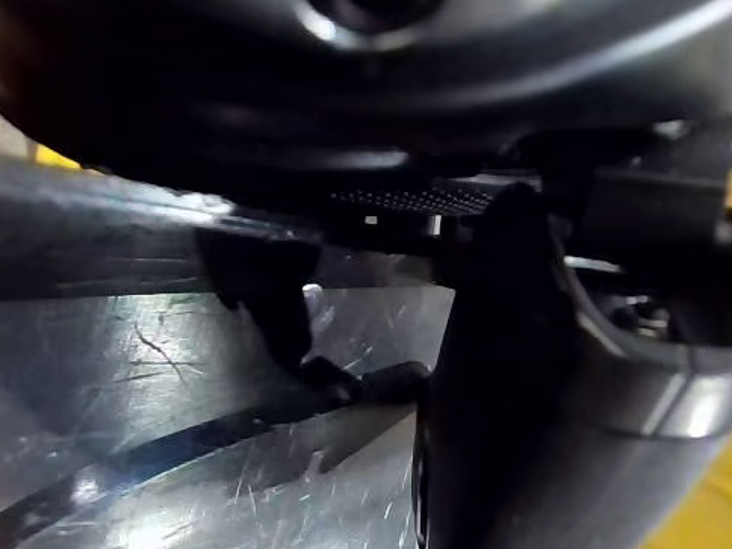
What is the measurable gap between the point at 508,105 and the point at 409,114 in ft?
0.055

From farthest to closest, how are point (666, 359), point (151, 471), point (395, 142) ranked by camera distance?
point (151, 471) > point (395, 142) > point (666, 359)

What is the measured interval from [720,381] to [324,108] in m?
0.060

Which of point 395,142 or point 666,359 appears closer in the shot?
point 666,359

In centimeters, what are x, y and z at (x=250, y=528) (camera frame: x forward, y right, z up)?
(10.1, -2.7, -5.8)

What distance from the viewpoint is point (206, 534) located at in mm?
95

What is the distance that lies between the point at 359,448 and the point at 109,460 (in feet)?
0.185

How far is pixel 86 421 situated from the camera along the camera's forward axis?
0.091m

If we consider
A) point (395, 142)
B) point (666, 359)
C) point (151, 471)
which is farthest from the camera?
point (151, 471)

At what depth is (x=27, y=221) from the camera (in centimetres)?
8.2

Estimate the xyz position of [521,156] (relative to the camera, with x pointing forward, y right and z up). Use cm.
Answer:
(5.9, 2.0, 1.5)

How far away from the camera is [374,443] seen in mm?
115

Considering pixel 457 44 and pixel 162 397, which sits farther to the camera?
pixel 162 397

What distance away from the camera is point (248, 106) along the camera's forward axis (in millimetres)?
67

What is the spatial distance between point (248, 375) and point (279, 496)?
31 mm

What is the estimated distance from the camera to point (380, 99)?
6.7 cm

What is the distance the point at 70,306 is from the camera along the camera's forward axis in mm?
90

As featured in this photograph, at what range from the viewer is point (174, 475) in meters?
0.096

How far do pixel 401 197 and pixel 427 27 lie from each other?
0.118 ft

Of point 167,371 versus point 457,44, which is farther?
point 167,371

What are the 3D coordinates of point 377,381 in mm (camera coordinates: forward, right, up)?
(111, 3, -27)

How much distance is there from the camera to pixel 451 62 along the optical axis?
0.204 feet

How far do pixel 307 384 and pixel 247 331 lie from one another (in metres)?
0.020
